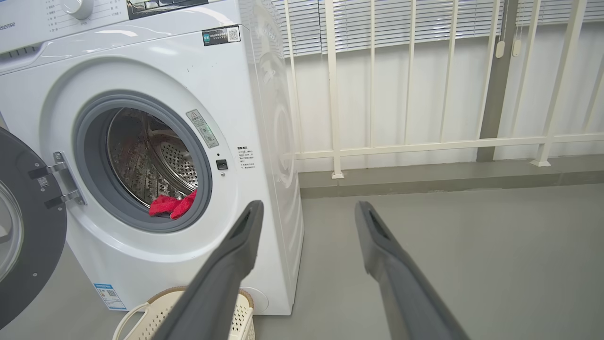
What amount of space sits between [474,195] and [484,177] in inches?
4.62

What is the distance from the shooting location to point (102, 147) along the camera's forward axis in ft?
1.85

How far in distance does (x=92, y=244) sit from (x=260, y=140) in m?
0.55

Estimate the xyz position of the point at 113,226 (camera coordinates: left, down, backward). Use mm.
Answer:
(482, 148, -581)

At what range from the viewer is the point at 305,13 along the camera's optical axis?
3.558ft

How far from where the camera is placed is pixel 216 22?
392 mm

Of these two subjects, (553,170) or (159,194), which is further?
(553,170)

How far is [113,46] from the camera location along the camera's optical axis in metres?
0.42

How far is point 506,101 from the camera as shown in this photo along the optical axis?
1184 millimetres

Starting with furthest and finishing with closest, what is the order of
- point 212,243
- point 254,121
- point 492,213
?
point 492,213
point 212,243
point 254,121

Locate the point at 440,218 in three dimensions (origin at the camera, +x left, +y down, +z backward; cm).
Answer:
(-57.6, 20.8, -95.2)

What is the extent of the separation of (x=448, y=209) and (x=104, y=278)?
126.4cm

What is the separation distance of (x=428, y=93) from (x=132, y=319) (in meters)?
1.54

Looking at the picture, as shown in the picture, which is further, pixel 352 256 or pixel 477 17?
pixel 477 17

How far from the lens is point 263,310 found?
0.61 m

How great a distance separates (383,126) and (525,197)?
719 mm

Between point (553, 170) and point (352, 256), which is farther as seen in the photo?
point (553, 170)

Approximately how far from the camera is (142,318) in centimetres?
54.0

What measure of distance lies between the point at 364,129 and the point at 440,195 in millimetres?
509

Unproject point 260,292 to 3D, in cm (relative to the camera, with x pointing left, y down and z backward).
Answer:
(10.3, 31.3, -58.5)

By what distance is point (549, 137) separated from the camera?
45.08 inches

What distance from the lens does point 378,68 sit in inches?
46.33

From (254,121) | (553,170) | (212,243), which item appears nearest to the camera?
(254,121)
